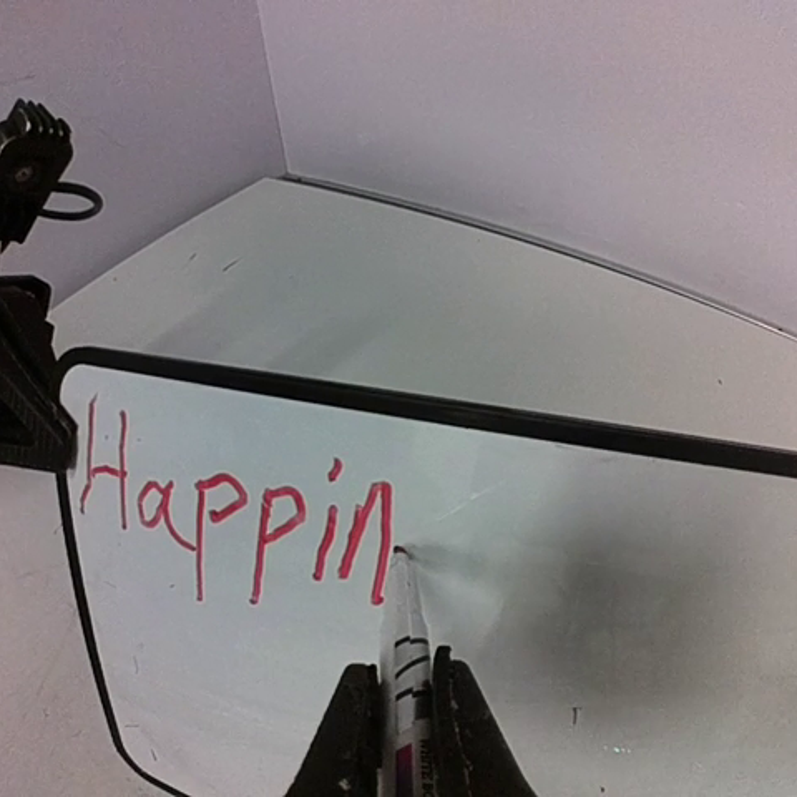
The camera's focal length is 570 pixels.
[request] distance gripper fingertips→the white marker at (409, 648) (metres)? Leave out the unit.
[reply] 0.009
